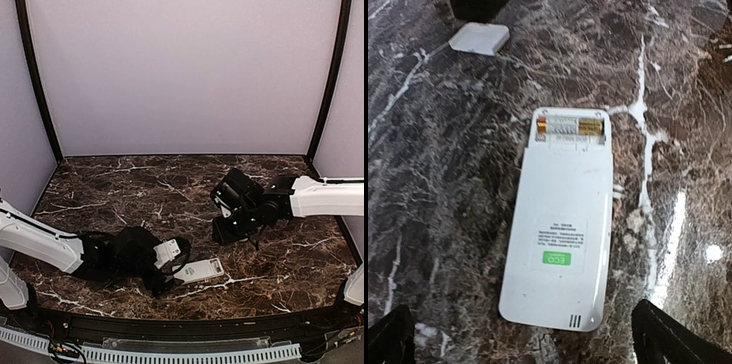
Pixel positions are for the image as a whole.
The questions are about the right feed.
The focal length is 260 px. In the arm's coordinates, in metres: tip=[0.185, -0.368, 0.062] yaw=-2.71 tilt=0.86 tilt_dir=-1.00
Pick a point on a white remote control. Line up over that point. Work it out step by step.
White remote control: at (558, 243)
Where the gripper would land: (534, 314)
Gap right in the picture ≈ 0.014 m
Gap up in the picture ≈ 0.038 m
Picture right, in the arm's axes = (cos(yaw), sin(yaw)) = (cos(-2.71), sin(-2.71)) = (-0.908, -0.418)
Picture up, in the arm's axes = (-sin(yaw), cos(yaw)) = (0.418, -0.908)
Move = gap right * picture right + gap up * picture up = 0.014 * (-0.908, -0.418) + 0.038 * (0.418, -0.908) = (0.003, -0.040) m
New position = tip + move = (0.185, -0.368) + (0.003, -0.040) = (0.188, -0.408) m
Distance to move = sqrt(0.003^2 + (-0.040)^2) = 0.040 m
Already lined up (within 0.02 m)? 0.040 >= 0.02, so no
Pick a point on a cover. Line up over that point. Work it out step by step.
Cover: at (479, 37)
Where the gripper would land: (534, 314)
Gap right in the picture ≈ -0.046 m
Gap up in the picture ≈ 0.241 m
Picture right, in the arm's axes = (cos(yaw), sin(yaw)) = (cos(-2.71), sin(-2.71)) = (-0.908, -0.418)
Picture up, in the arm's axes = (-sin(yaw), cos(yaw)) = (0.418, -0.908)
Move = gap right * picture right + gap up * picture up = -0.046 * (-0.908, -0.418) + 0.241 * (0.418, -0.908) = (0.143, -0.200) m
New position = tip + move = (0.185, -0.368) + (0.143, -0.200) = (0.328, -0.568) m
Distance to move = sqrt(0.143^2 + (-0.200)^2) = 0.246 m
Already lined up (within 0.02 m)? 0.246 >= 0.02, so no
